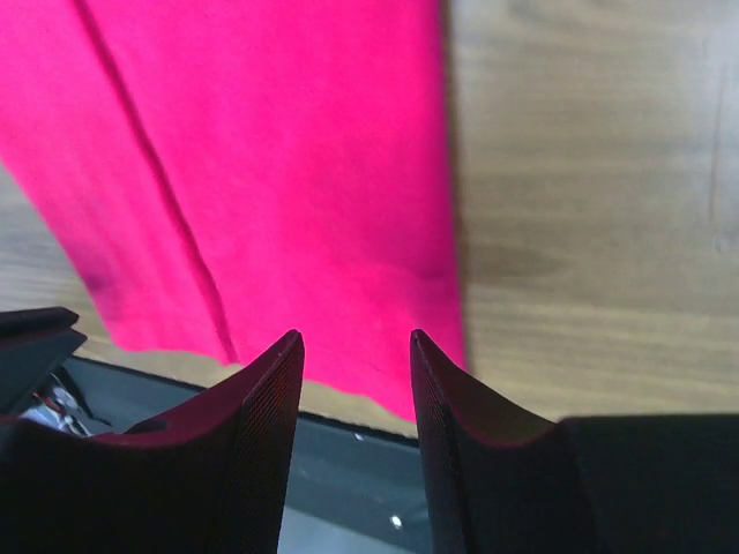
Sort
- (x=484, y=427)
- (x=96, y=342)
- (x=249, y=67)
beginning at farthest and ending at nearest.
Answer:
(x=96, y=342) > (x=249, y=67) > (x=484, y=427)

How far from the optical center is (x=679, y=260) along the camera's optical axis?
12.8cm

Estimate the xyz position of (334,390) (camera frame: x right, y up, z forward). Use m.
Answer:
(-0.020, -0.059, 0.242)

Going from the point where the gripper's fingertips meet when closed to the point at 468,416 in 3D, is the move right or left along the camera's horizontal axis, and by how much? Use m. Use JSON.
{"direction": "right", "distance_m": 0.023}

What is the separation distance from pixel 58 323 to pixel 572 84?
9.86 inches

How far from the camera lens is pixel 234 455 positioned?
0.08m

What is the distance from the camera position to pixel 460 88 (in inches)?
4.94

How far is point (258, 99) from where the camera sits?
0.499ft

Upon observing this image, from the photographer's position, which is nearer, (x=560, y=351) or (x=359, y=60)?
(x=359, y=60)

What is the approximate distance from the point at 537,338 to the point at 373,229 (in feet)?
0.24

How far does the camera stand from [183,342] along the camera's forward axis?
0.27 m

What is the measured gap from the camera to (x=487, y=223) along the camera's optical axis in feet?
0.48

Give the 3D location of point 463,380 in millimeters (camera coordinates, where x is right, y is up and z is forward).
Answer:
(20, -22, 100)

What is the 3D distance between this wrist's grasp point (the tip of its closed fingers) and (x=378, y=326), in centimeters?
4.6

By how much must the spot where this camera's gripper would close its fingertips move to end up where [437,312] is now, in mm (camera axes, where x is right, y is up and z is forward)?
(31, 7, 27)

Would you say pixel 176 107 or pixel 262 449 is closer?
pixel 262 449

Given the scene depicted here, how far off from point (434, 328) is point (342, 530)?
0.813ft

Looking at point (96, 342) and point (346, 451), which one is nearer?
point (346, 451)

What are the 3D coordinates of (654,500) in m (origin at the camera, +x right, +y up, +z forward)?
(0.019, -0.015, 0.030)

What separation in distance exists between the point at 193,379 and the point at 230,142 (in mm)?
196

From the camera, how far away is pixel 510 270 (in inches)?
6.05

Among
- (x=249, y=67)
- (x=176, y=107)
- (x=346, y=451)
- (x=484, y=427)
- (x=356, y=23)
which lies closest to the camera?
(x=484, y=427)

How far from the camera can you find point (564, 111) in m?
0.12

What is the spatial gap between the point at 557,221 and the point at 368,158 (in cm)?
6.2

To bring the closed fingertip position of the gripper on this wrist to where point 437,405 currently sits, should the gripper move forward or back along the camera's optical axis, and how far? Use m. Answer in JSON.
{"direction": "back", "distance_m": 0.060}

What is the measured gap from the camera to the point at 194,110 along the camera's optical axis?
0.17 meters

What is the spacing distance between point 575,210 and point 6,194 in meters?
0.31
